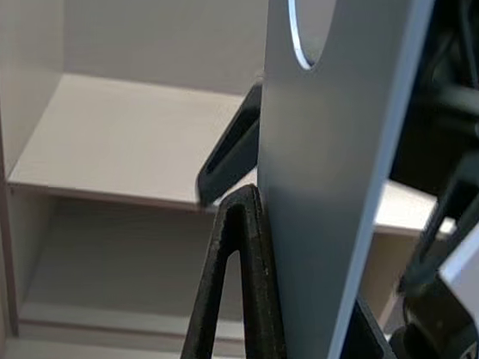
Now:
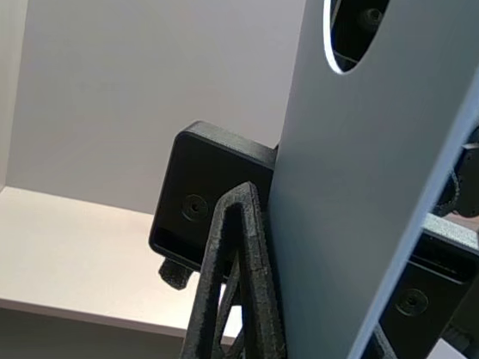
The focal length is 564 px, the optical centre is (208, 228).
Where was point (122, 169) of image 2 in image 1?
[178, 48]
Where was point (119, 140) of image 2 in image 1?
[172, 17]
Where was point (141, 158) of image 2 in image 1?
[196, 34]
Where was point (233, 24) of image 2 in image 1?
out of view
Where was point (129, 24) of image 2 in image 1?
out of view
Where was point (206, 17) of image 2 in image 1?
out of view
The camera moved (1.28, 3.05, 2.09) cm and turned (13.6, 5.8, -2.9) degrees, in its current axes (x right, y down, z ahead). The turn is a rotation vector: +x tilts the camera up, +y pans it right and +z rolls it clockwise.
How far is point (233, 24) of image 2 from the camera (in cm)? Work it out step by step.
Match in image 1: out of view, so can't triangulate
Estimated depth: about 124.0 cm
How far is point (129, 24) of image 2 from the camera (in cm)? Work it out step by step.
Match in image 1: out of view, so can't triangulate
Estimated depth: about 122.1 cm
